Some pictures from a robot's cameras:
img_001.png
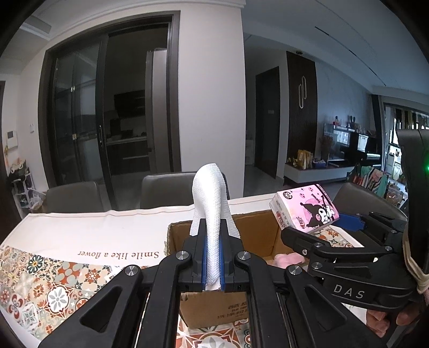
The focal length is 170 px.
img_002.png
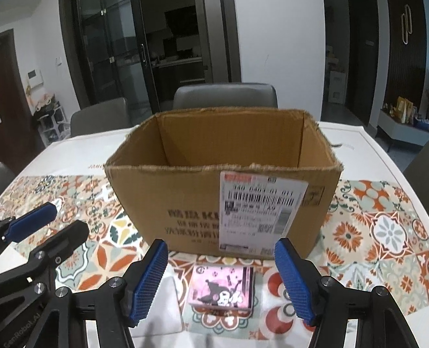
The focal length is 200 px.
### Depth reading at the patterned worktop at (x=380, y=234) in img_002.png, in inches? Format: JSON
{"answer_in": 9.1}

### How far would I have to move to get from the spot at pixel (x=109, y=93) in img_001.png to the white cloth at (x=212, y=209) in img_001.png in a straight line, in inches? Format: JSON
{"answer_in": 148.8}

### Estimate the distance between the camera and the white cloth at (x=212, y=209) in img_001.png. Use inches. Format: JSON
{"answer_in": 5.0}

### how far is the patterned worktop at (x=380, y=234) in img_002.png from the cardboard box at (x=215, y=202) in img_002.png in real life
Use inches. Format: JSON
{"answer_in": 11.1}

